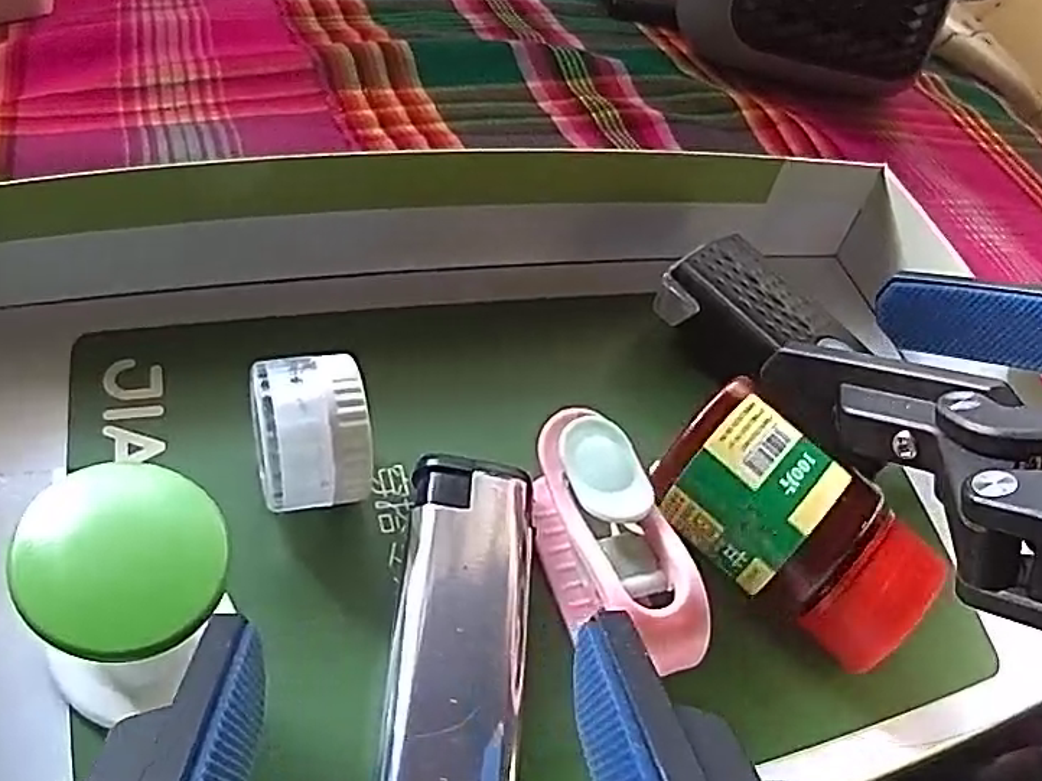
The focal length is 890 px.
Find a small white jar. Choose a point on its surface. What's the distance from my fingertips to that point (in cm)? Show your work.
Where the fingertips would meet: pixel (410, 639), depth ≈ 13.1 cm
Small white jar: pixel (311, 425), depth ≈ 14.9 cm
Ahead = object depth − fingertip depth = 14.9 − 13.1 = 1.8 cm
Right of the fingertips ≈ -1.7 cm
Down from the fingertips ≈ -3.2 cm
Distance = √(ahead² + right² + down²) = √(1.8² + (-1.7)² + (-3.2)²) = 4.0 cm
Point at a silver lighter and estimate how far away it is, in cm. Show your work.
Position in the image: (452, 684)
Opposite edges: (389, 666), (522, 683)
Size in the image = √((522 − 389)² + (683 − 666)²) = 134 px
Real size ≈ 2.2 cm
Distance = focal length × real size / size in the image = 890 × 2.2 / 134 = 14.6 cm
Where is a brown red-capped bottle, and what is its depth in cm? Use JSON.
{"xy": [791, 526], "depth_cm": 14.5}
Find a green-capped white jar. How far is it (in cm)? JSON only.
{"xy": [120, 569], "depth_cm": 11.9}
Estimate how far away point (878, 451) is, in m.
0.14
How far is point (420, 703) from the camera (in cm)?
13.4
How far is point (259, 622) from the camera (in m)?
0.15
